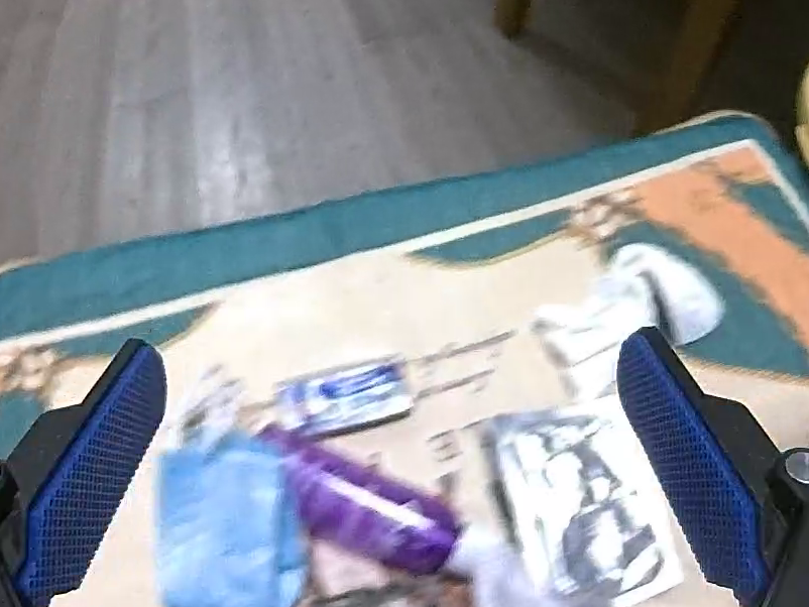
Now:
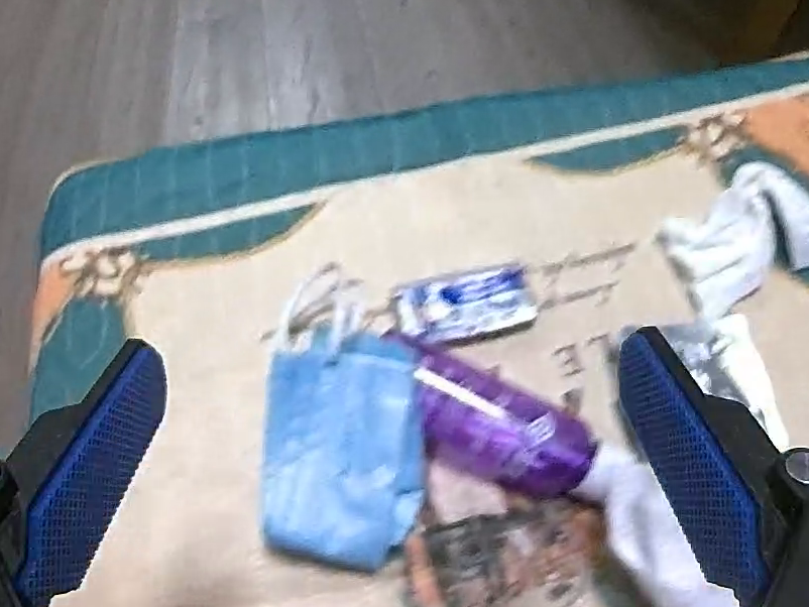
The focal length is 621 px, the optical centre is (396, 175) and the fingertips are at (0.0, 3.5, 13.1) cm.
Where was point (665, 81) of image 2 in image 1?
[554, 163]
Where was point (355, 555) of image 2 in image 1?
out of view
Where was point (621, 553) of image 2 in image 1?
out of view
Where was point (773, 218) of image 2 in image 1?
[654, 298]
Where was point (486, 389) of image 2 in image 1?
[358, 477]
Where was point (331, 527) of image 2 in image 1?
[220, 599]
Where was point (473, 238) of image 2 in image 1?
[352, 334]
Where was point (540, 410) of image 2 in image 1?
[407, 496]
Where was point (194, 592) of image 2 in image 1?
out of view
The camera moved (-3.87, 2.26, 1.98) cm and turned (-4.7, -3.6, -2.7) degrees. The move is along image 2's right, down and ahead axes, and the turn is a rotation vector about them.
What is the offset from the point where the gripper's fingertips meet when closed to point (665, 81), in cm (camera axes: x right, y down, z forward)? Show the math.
In image 1: (554, 163)
Lens distortion: too large to triangulate
Estimated depth: about 32.7 cm
Right of the camera: about 15.3 cm
Down from the camera: about -5.4 cm
From the fingertips = (right, down, depth) - fingertips = (15.3, -5.4, 32.7) - (0.0, 3.5, 13.1) = (15.3, -8.9, 19.6) cm
Is that point where the fingertips would close? no
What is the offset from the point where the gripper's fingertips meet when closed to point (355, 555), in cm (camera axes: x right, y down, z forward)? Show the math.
In image 1: out of view, so can't triangulate
Estimated depth: about 17.6 cm
Right of the camera: about -1.4 cm
Down from the camera: about 12.5 cm
From the fingertips = (right, down, depth) - fingertips = (-1.4, 12.5, 17.6) - (0.0, 3.5, 13.1) = (-1.4, 9.0, 4.5) cm
Is that point where the fingertips would close? no
